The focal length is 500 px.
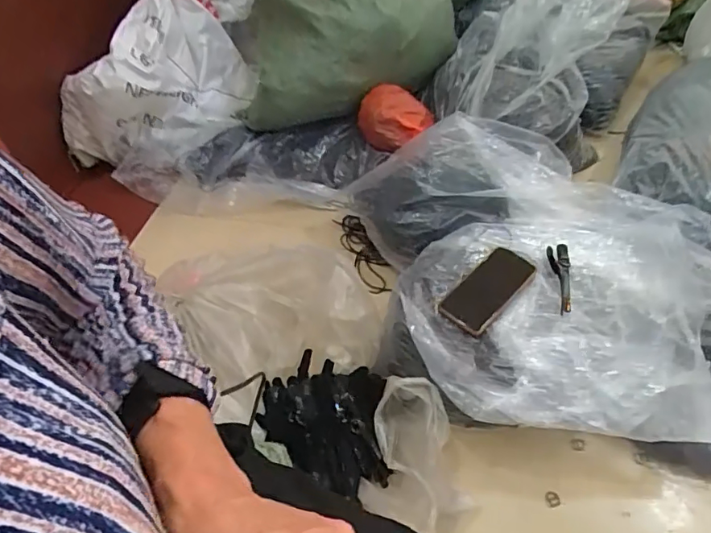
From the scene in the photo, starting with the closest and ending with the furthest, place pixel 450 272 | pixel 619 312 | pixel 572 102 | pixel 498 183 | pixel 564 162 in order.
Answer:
1. pixel 619 312
2. pixel 450 272
3. pixel 498 183
4. pixel 564 162
5. pixel 572 102

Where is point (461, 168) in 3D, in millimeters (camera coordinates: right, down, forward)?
(201, -184, 931)

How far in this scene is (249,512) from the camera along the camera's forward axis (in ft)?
0.839

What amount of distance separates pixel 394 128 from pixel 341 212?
0.224m

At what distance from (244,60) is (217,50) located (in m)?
0.066

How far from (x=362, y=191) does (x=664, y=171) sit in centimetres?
61.4

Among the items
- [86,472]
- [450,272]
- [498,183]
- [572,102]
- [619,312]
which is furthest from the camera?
[572,102]

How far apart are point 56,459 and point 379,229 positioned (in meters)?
0.839

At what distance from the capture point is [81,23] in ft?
3.955

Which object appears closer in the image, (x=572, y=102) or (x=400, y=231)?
(x=400, y=231)

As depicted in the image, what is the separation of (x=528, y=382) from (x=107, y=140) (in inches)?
42.51

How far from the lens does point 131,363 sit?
0.295 metres

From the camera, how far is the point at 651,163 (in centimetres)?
98.3

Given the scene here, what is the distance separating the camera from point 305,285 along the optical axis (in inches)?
33.85

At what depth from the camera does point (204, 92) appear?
1.253 meters

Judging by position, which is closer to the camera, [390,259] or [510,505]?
[510,505]

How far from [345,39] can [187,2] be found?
422 mm

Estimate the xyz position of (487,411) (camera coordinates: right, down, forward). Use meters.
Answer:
(0.183, 0.200, 0.681)

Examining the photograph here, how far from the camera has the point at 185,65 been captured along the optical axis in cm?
123.2

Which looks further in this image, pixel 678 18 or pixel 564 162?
pixel 678 18

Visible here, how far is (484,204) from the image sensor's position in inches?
36.00

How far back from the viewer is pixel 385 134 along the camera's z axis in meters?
1.136

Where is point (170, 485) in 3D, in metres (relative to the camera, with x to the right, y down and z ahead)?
(-0.094, 0.112, 0.263)
